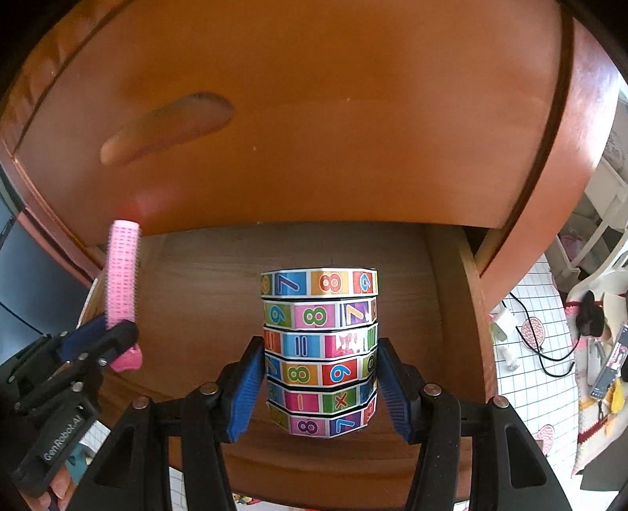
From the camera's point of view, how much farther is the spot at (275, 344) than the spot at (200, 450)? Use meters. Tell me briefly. I'd say 0.05m.
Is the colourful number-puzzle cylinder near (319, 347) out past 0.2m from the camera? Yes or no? no
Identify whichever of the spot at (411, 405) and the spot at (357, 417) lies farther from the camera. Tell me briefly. That's the spot at (357, 417).
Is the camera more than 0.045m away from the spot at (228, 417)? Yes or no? yes
